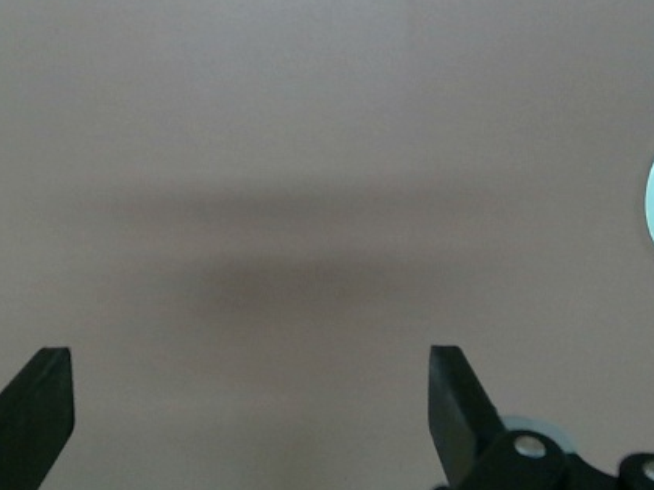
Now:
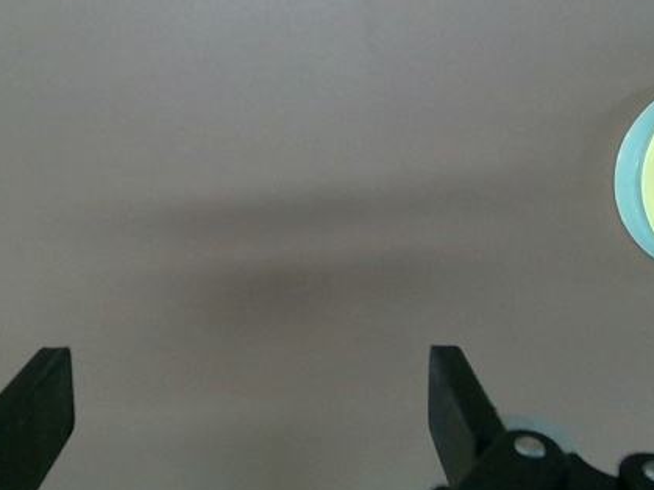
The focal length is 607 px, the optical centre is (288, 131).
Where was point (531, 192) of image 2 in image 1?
[561, 201]
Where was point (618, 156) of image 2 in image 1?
[652, 170]
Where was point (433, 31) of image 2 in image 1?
[475, 34]
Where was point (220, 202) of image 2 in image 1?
[250, 193]
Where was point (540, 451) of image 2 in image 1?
on the gripper
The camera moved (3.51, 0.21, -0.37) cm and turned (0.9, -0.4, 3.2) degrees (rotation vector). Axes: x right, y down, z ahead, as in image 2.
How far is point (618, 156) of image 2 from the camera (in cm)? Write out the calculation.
In image 1: (652, 170)
Lens distortion: small
Without the rotation = (652, 170) rotated by (-0.9, 0.4, -3.2) degrees = (660, 159)
Disparity in x = 660 - 618 = 42 px
Pixels from centre = 660 - 288 = 372 px
Depth = (focal length * move right - pixels from centre * move ahead) / disparity = (607 * 3.51 - 372 * (-0.37)) / 42 = (2130.57 - (-137.64)) / 42 = 2268.21 / 42 = 54.0 cm
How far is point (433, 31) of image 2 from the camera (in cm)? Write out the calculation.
In image 1: (475, 34)
Lens distortion: small
Without the rotation = (475, 34) rotated by (-0.9, 0.4, -3.2) degrees = (474, 33)
Disparity in x = 474 - 433 = 41 px
Pixels from centre = 474 - 288 = 186 px
Depth = (focal length * move right - pixels from centre * move ahead) / disparity = (607 * 3.51 - 186 * (-0.37)) / 41 = (2130.57 - (-68.82)) / 41 = 2199.39 / 41 = 53.6 cm
